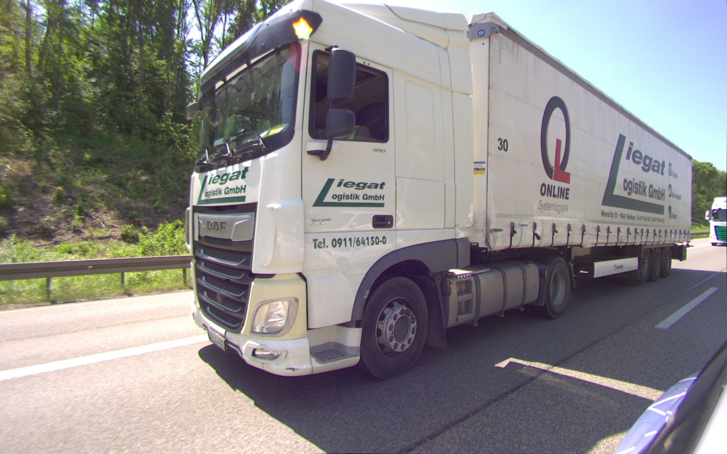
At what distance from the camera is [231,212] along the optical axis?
4186 millimetres

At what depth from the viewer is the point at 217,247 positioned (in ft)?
14.7

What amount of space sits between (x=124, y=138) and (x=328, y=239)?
33.6m

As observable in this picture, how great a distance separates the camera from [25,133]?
916 inches

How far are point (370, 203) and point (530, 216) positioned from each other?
3035 millimetres

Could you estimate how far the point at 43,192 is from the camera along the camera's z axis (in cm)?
1919

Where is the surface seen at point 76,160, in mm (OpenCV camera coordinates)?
(-17799, -3782, 23740)

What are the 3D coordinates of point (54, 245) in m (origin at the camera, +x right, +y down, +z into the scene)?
(-12.40, 0.90, 15.33)

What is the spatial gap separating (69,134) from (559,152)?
32.8 m

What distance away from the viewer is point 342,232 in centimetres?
324

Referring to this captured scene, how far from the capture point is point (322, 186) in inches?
122

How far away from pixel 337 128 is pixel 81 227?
1887cm

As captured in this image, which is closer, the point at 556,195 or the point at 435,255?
the point at 435,255

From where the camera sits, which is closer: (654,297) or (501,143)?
(501,143)

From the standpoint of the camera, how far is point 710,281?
1030 centimetres

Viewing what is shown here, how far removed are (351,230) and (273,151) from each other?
98cm

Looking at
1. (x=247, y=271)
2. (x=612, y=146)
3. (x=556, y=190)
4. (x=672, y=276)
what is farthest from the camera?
(x=672, y=276)

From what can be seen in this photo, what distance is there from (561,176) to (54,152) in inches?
1115

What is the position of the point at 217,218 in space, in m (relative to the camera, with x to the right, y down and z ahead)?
(-1.69, -0.05, 4.49)

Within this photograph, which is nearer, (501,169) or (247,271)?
(247,271)

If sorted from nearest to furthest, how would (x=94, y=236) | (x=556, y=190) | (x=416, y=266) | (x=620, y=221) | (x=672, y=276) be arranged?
(x=416, y=266) → (x=556, y=190) → (x=620, y=221) → (x=672, y=276) → (x=94, y=236)

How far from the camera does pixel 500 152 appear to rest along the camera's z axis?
4791 millimetres

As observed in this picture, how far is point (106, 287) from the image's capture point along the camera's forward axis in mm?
8285
